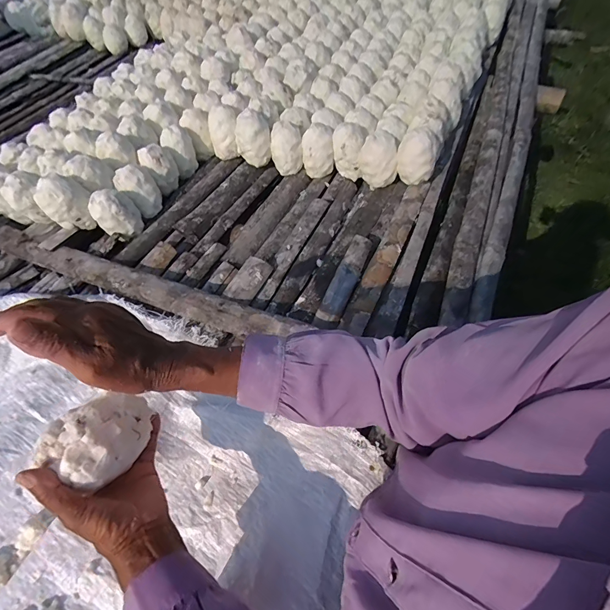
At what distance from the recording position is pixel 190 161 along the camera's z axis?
830 mm

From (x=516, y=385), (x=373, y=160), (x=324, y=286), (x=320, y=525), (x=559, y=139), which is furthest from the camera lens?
(x=559, y=139)

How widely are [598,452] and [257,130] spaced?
82.0 cm

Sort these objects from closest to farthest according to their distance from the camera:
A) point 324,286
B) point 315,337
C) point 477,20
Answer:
point 315,337, point 324,286, point 477,20

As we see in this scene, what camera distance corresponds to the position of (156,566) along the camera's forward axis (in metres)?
0.321

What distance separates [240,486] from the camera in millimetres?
476

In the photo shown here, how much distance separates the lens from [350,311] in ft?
1.975

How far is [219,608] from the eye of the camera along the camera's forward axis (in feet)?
0.996

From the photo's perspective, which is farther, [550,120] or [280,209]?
[550,120]

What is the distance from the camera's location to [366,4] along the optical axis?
1115 mm

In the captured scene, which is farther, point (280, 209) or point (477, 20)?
point (477, 20)

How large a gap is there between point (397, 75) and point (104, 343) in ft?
3.151

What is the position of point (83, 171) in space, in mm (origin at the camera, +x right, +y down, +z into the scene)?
(-432, -260, 698)

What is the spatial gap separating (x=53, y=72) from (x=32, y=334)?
1.286 m

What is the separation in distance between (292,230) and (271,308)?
20.4 centimetres

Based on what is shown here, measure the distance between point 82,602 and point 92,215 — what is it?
0.617 metres

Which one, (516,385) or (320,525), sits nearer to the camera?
(516,385)

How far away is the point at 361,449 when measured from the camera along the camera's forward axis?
18.19 inches

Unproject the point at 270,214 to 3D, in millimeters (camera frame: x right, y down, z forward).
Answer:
(-75, -197, 780)

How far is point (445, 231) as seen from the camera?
72.6 cm

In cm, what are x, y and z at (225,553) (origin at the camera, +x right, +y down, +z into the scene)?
(-9.6, 29.9, 43.2)

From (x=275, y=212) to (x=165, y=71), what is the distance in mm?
525

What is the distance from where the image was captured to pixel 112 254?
716 millimetres
